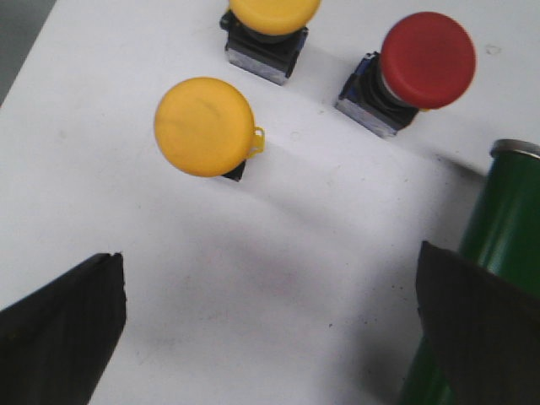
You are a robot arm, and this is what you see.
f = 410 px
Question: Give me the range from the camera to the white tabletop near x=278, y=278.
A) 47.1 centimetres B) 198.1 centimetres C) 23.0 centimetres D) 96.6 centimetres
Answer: C

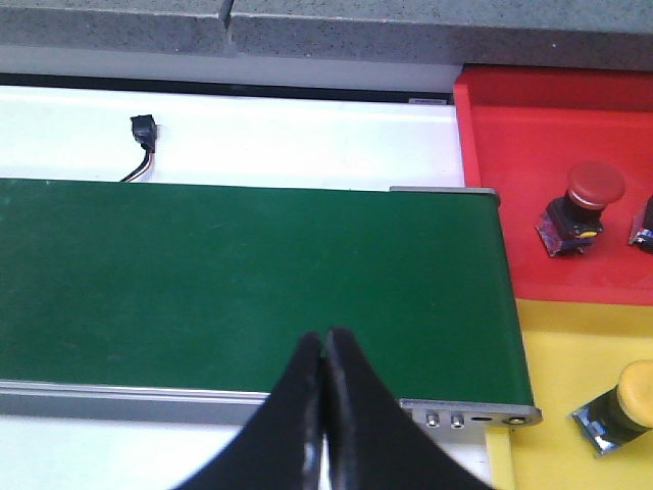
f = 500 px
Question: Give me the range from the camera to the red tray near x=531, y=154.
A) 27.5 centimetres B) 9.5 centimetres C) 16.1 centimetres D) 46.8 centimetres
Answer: D

